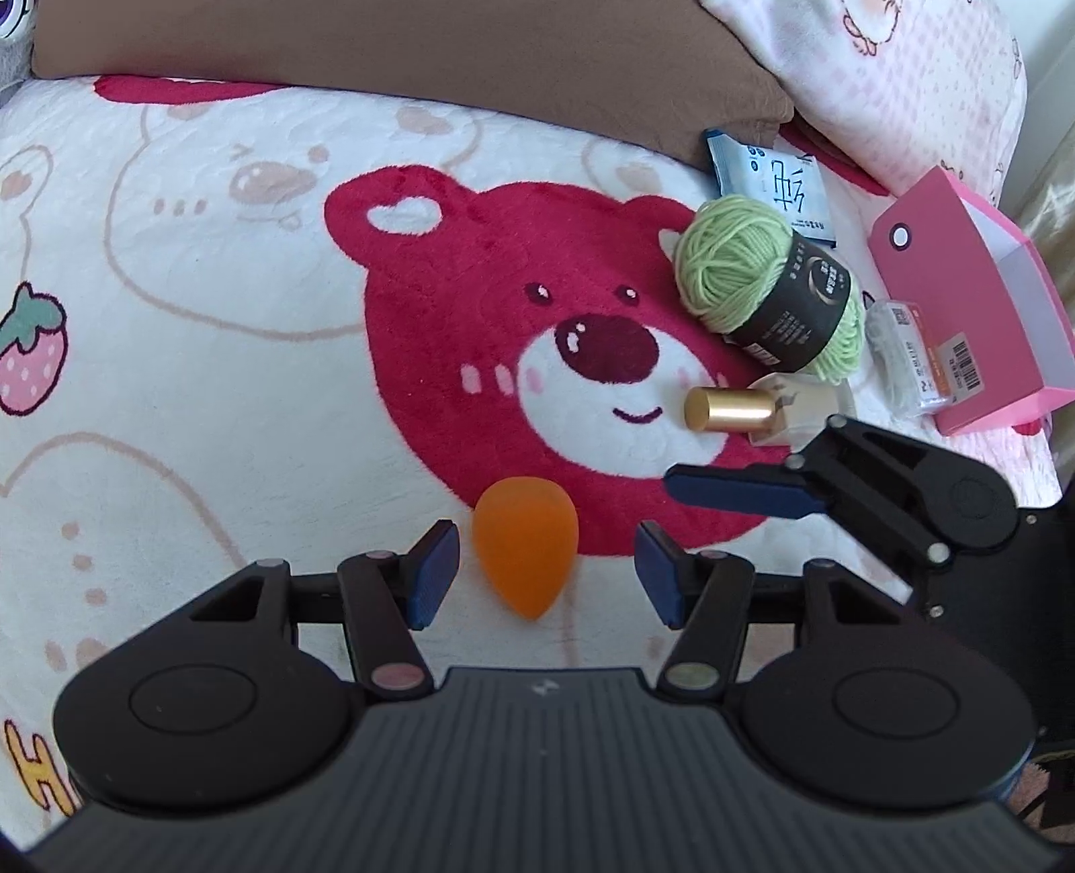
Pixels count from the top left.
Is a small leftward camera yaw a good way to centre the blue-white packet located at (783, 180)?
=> No.
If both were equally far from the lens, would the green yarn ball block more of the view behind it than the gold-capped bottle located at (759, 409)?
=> Yes.
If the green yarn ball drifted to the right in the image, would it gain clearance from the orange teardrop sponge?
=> Yes.
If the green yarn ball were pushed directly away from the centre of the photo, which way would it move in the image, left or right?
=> Right.
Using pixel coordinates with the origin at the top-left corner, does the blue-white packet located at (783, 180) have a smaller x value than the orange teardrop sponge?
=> No.
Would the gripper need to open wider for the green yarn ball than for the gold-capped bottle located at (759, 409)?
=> Yes.
